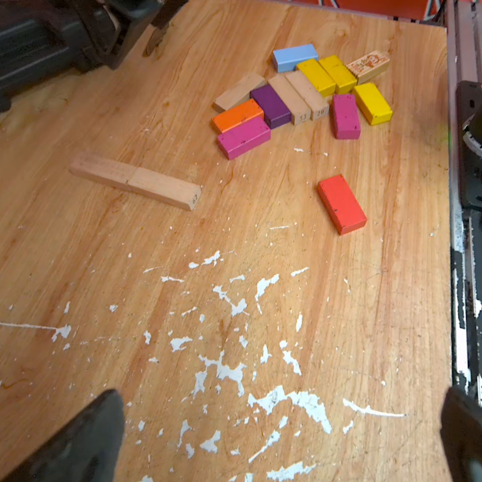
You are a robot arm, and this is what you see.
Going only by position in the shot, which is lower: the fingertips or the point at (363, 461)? the point at (363, 461)
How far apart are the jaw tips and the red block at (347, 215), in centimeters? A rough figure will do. 26 centimeters
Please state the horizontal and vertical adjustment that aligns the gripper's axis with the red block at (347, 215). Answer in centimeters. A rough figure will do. 7 centimeters right / 6 centimeters down
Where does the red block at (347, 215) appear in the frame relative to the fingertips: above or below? above
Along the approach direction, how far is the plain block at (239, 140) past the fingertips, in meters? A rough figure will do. 0.32 meters
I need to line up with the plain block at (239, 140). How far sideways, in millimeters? 50 millimeters left
